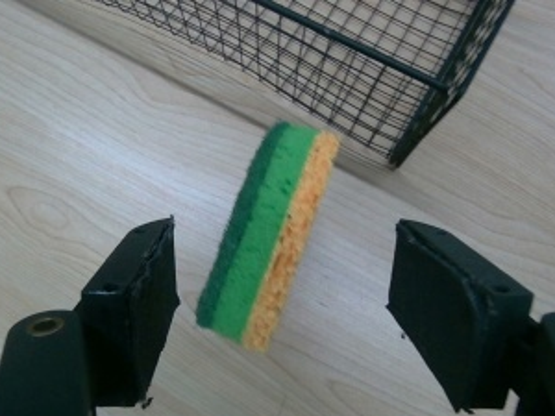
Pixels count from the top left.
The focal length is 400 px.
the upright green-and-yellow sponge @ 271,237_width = 2.5 cm.
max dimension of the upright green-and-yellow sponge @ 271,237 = 7.6 cm.
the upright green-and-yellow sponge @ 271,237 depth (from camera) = 12.5 cm.
